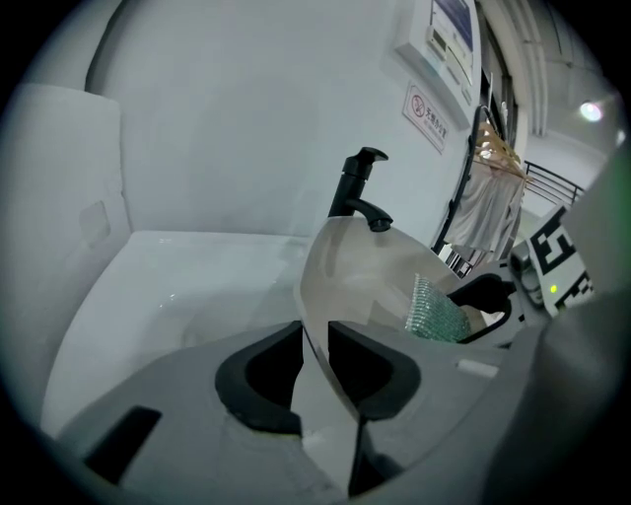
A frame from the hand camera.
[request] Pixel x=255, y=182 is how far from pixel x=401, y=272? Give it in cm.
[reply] 31.1
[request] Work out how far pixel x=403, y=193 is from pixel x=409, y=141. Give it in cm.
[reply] 15.0
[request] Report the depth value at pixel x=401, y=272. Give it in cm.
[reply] 24.4
